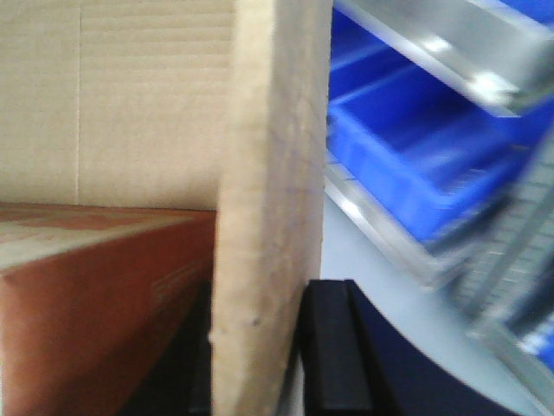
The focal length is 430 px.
> Quick one: depth of the spot at pixel (209, 372)? No need to be exact. Tell me briefly.
7 centimetres.
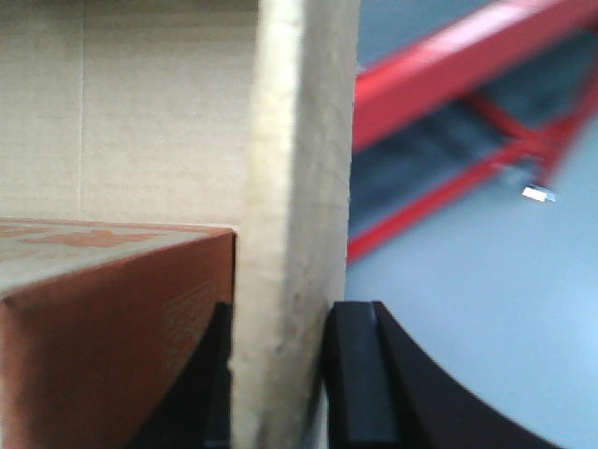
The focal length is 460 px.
> Quick one: depth of the spot at pixel (315, 179)? No need to be exact. Tell me briefly.
10 centimetres.
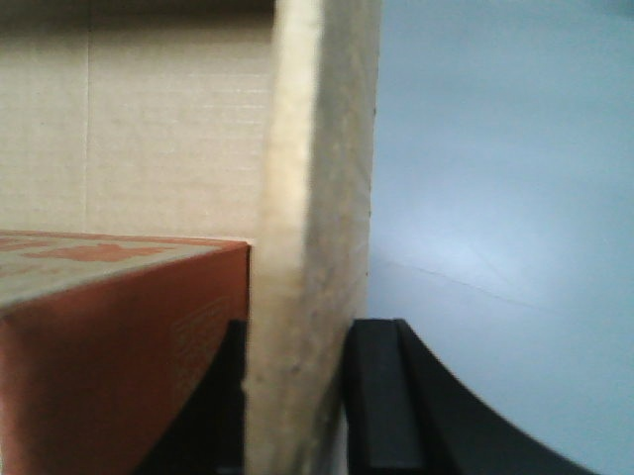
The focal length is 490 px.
> Quick one: depth of the spot at pixel (50, 325)? No need to be exact. Tell me briefly.
11 centimetres.
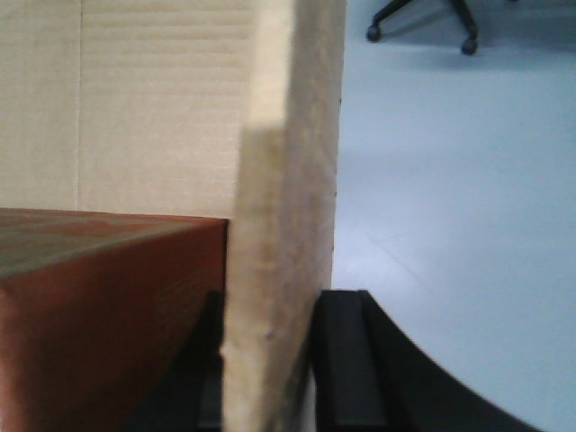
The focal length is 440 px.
> Quick one: depth of the spot at pixel (409, 387)? No need to be exact. Tell me briefly.
7 centimetres.
